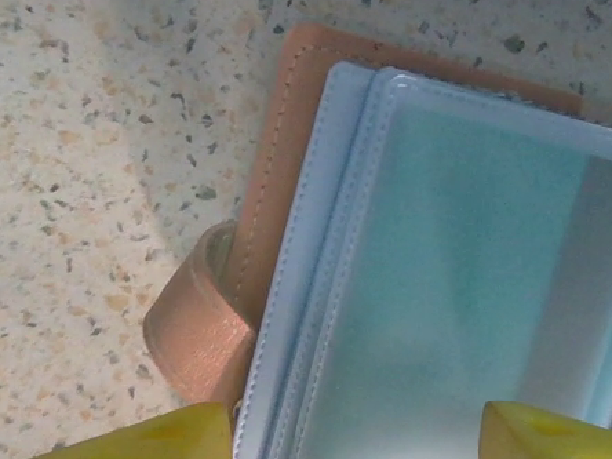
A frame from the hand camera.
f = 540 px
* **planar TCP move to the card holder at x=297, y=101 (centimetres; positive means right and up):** -1.1, 4.8
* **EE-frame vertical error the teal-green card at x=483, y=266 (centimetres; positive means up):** 2.3
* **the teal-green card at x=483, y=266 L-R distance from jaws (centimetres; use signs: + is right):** 2.3
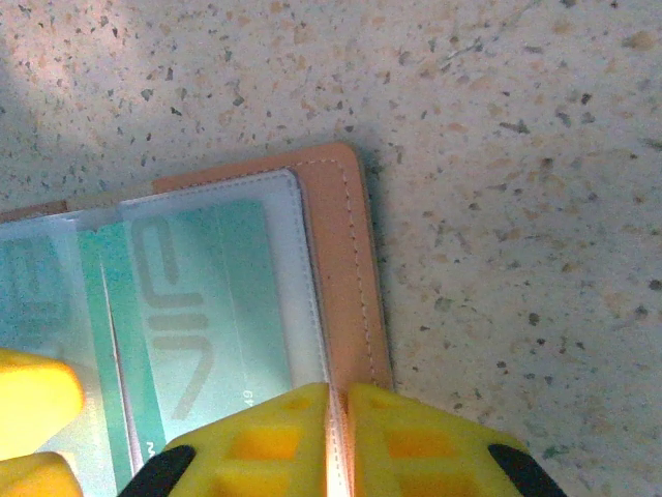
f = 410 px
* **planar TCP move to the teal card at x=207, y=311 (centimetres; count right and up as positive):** -3.3, 1.3
